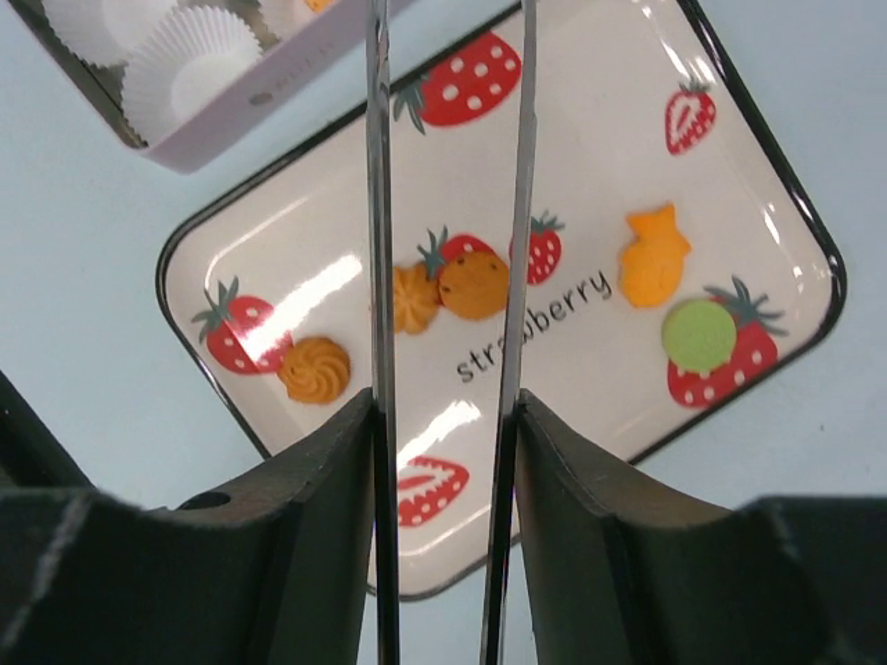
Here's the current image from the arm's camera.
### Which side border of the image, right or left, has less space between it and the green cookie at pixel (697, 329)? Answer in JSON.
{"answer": "right"}

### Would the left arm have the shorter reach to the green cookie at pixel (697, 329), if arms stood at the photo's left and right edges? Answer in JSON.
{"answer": "no"}

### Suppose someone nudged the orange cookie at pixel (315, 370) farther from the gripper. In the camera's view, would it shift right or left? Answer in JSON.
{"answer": "left"}

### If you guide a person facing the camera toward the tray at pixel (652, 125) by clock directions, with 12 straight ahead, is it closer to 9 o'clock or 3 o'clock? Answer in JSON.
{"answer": "9 o'clock"}

